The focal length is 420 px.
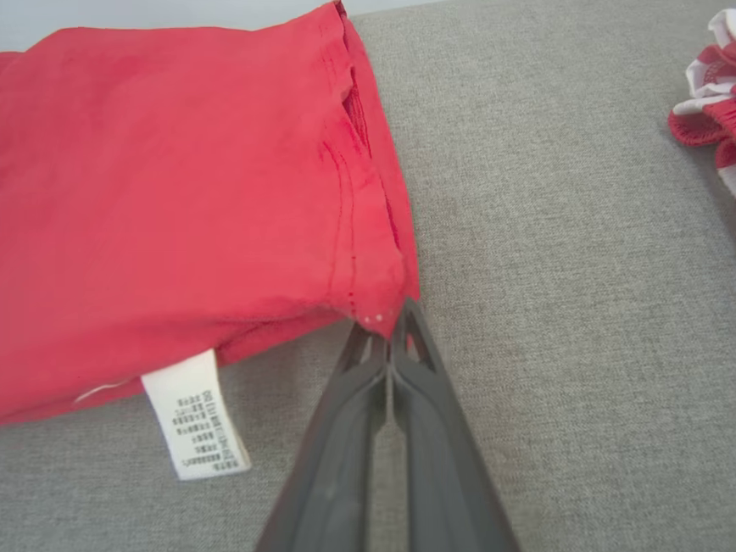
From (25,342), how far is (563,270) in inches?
7.99

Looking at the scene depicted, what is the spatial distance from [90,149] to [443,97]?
18.2 centimetres

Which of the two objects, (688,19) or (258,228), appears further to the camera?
(688,19)

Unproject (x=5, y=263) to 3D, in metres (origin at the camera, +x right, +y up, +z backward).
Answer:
(-0.157, 0.005, -0.189)

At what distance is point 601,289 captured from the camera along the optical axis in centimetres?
15.1

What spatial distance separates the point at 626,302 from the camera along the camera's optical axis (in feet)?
0.480

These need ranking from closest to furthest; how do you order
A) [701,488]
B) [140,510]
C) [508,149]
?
[701,488], [140,510], [508,149]

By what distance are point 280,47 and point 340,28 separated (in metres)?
0.034

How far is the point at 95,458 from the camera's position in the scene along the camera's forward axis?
0.156 metres

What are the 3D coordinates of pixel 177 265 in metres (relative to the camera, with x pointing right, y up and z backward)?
(-0.069, 0.004, -0.158)

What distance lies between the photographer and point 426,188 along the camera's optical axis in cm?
19.2

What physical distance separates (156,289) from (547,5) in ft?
0.995

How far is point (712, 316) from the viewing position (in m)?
0.138

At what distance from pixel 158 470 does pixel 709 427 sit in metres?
0.188

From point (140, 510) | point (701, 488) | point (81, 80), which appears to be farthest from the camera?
point (81, 80)

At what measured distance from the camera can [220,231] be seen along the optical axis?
16.4 centimetres

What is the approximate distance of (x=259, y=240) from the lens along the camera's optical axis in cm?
15.6

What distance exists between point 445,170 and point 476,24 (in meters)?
0.147

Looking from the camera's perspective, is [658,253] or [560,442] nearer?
[560,442]

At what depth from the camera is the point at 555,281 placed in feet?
0.511

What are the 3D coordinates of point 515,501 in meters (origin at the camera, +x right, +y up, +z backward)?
(0.046, -0.071, -0.123)

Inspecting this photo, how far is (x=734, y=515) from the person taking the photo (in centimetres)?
10.9

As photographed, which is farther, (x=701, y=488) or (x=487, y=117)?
(x=487, y=117)
